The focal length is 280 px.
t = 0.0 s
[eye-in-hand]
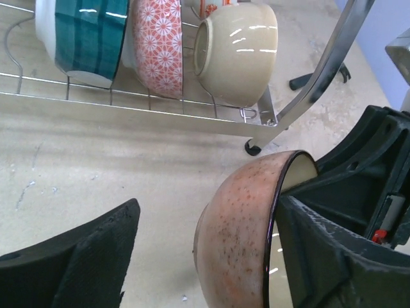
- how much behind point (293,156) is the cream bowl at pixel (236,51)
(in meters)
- Around 0.108 m.
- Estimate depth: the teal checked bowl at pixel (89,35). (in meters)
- Around 0.217 m.
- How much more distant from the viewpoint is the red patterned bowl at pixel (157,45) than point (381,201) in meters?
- Around 0.059 m.
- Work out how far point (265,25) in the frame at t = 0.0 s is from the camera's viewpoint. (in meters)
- Around 0.264 m.
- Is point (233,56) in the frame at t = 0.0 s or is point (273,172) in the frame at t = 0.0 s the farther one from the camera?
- Point (233,56) in the frame at t = 0.0 s.
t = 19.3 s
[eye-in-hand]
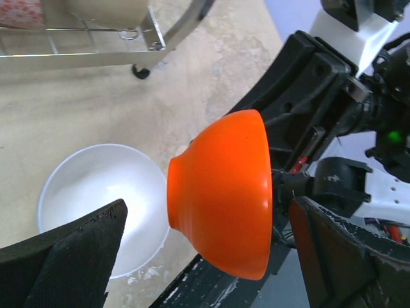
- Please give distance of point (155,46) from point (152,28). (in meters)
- Around 0.021 m.
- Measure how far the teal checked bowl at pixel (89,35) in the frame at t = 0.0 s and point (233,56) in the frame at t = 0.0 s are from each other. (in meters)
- Around 0.126 m.
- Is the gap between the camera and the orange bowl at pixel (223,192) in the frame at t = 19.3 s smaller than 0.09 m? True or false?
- False.
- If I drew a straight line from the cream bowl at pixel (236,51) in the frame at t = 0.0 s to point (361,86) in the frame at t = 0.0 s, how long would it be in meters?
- Around 0.405 m.
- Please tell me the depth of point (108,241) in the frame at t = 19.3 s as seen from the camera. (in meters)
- Around 0.124 m.
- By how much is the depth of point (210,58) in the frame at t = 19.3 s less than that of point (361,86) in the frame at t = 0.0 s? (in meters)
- 0.086 m.
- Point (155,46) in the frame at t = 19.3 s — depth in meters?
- Around 0.308 m.
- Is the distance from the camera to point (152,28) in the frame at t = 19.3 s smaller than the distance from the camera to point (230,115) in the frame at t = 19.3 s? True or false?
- False.
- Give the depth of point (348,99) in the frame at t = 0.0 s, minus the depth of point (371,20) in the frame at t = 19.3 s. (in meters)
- 0.337 m.
